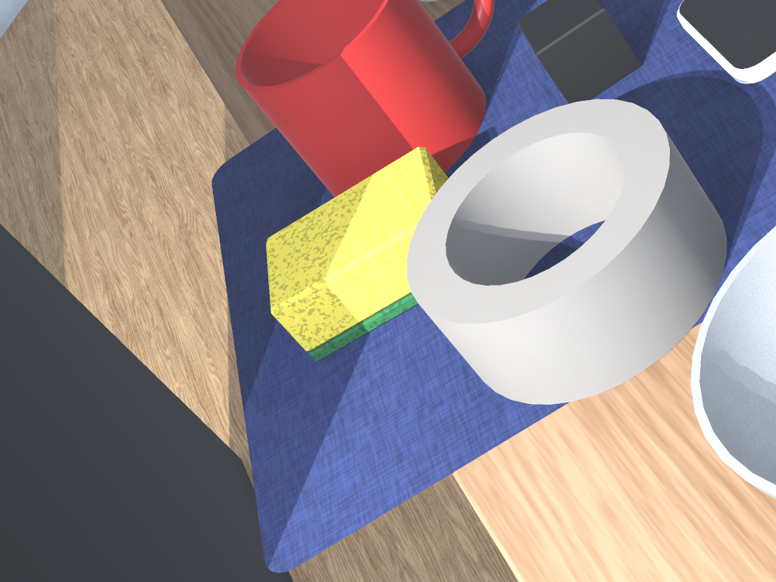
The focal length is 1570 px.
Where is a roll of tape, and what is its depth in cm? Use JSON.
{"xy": [596, 288], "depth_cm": 54.2}
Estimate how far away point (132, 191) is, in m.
2.748
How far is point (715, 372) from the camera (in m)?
0.496
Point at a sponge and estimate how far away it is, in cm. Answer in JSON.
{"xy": [351, 257], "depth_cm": 65.6}
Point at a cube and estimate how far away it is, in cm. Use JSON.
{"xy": [578, 46], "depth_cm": 68.2}
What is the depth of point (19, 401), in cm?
140.1
